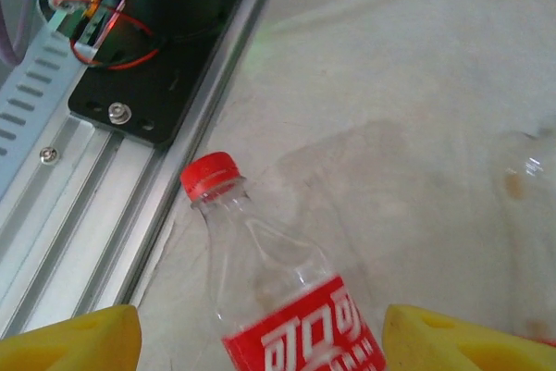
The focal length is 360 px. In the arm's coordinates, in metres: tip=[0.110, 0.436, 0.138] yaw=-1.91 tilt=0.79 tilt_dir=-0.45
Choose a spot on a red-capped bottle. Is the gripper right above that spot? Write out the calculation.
Red-capped bottle: at (302, 349)
Where the gripper would land: (244, 321)
Error right in the image ~ 0.023 m
Error up in the image ~ -0.011 m
Image right, in the arm's axes = (cos(yaw), sin(yaw)) = (cos(-1.91), sin(-1.91)) = (-0.333, -0.943)
Image up, in the arm's axes = (-sin(yaw), cos(yaw)) = (0.943, -0.333)
Move = error right * image right + error up * image up = 0.023 * (-0.333, -0.943) + (-0.011) * (0.943, -0.333) = (-0.018, -0.018) m
Target = tip + move = (0.110, 0.436) + (-0.018, -0.018) = (0.092, 0.418) m
Distance to move = sqrt((-0.018)**2 + (-0.018)**2) = 0.025 m
Lined up (within 0.02 m)? 0.025 >= 0.02, so no
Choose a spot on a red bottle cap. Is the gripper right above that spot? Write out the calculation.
Red bottle cap: at (212, 169)
Where the gripper would land: (244, 321)
Error right in the image ~ -0.016 m
Error up in the image ~ 0.072 m
Image right, in the arm's axes = (cos(yaw), sin(yaw)) = (cos(-1.91), sin(-1.91)) = (-0.333, -0.943)
Image up, in the arm's axes = (-sin(yaw), cos(yaw)) = (0.943, -0.333)
Move = error right * image right + error up * image up = -0.016 * (-0.333, -0.943) + 0.072 * (0.943, -0.333) = (0.073, -0.009) m
Target = tip + move = (0.110, 0.436) + (0.073, -0.009) = (0.183, 0.427) m
Distance to move = sqrt(0.073**2 + (-0.009)**2) = 0.074 m
Lined up (within 0.02 m)? 0.074 >= 0.02, so no
